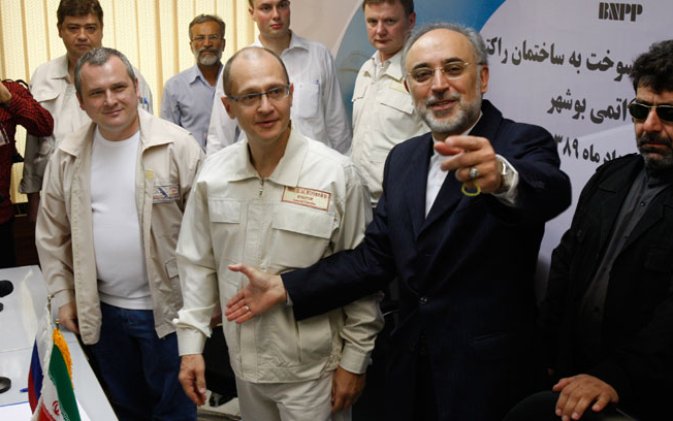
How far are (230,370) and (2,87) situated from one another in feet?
5.38

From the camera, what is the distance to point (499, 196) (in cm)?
144

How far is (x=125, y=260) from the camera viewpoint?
2.31m

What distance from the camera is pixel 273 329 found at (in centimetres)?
185

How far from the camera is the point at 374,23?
10.1 ft

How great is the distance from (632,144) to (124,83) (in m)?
1.71

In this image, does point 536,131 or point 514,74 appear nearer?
point 536,131

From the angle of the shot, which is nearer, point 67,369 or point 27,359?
point 67,369

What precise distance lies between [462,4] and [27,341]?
224cm

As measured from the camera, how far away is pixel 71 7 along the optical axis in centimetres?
336

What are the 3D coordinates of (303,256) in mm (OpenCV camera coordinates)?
(-90, 126, 1845)

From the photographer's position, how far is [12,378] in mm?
2008

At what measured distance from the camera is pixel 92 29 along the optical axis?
3.42 meters

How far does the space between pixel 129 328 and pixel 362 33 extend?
2.33 metres

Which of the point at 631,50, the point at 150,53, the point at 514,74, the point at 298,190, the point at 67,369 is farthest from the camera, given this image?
the point at 150,53

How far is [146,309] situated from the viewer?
2.37 metres

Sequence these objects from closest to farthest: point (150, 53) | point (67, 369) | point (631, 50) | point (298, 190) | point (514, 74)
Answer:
point (67, 369)
point (298, 190)
point (631, 50)
point (514, 74)
point (150, 53)

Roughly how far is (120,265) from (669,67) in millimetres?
1783

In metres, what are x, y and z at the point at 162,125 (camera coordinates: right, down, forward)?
(-0.63, -0.31, 2.39)

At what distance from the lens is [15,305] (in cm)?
258

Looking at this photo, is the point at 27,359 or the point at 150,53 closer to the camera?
the point at 27,359

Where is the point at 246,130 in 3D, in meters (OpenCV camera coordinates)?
(-0.25, -0.22, 1.83)

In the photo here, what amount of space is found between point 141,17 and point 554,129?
360cm
